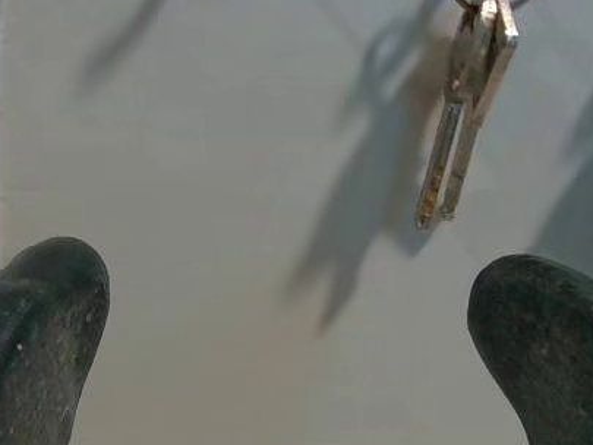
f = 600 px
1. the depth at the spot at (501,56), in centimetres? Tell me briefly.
Along the camera's viewing axis, the spot at (501,56) is 13.1 centimetres out.
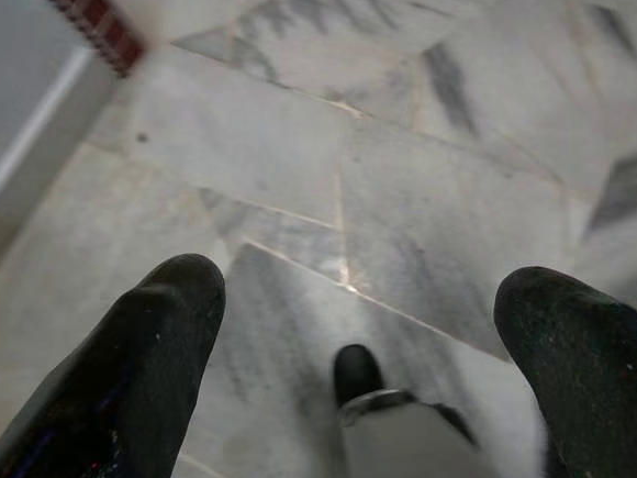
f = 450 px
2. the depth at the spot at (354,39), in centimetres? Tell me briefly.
Along the camera's viewing axis, the spot at (354,39) is 74.5 centimetres out.
